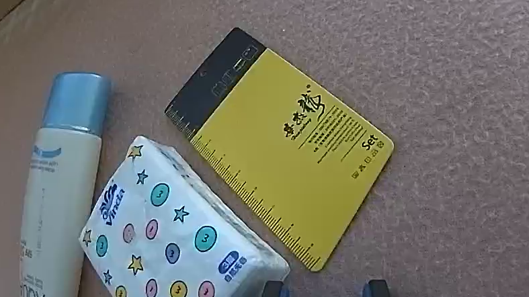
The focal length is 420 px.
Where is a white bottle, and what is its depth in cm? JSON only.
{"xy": [58, 197], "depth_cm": 16.1}
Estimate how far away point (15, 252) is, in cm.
21.0
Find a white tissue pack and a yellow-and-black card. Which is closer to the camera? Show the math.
White tissue pack: at (181, 267), depth ≈ 12.1 cm
Yellow-and-black card: at (297, 155), depth ≈ 14.3 cm
Depths: 12.1 < 14.3
Closer: white tissue pack
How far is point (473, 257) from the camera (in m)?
0.117
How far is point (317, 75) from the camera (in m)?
0.148
